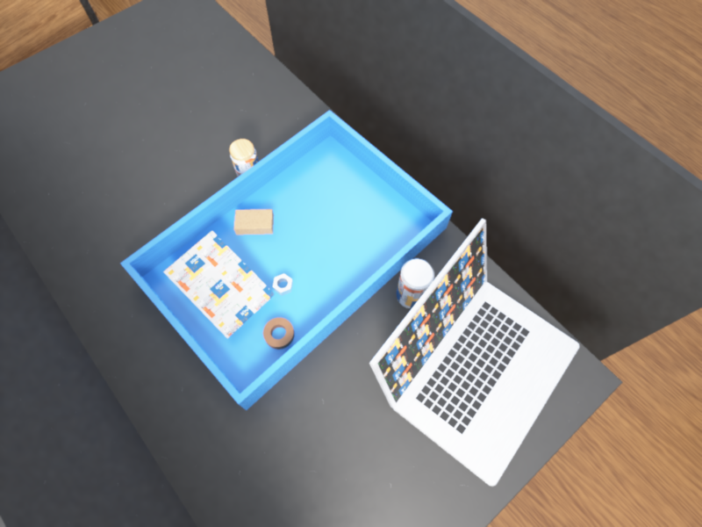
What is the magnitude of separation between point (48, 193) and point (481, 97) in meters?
1.083

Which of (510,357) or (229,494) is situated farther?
(510,357)

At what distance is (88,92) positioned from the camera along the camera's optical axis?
1334 millimetres

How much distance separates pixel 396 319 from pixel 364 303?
77 mm

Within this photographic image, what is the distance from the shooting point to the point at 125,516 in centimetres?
65.9

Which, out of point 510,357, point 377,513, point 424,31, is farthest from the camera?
point 424,31

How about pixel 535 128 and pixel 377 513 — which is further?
pixel 535 128

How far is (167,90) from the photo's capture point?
1338 millimetres

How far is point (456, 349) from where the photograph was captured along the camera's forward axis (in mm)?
1021

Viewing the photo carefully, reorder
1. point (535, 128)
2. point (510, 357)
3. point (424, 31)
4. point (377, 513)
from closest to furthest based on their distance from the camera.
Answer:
point (377, 513)
point (510, 357)
point (535, 128)
point (424, 31)

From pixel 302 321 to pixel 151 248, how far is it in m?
0.359

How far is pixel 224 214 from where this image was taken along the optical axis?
1.166 meters

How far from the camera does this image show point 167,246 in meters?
1.090

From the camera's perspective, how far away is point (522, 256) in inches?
58.50

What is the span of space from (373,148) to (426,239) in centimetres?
25.5

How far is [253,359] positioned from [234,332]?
2.89 inches

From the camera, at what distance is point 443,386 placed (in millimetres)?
990

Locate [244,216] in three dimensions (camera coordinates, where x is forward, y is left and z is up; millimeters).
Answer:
(1133, 245, 108)

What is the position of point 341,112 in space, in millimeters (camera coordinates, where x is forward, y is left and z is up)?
(1862, 35, 569)

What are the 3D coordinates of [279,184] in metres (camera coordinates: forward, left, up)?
(1.206, 0.175, 0.195)

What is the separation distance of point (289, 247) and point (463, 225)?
0.740 m

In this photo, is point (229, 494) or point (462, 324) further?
point (462, 324)

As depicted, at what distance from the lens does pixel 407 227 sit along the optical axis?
3.789ft
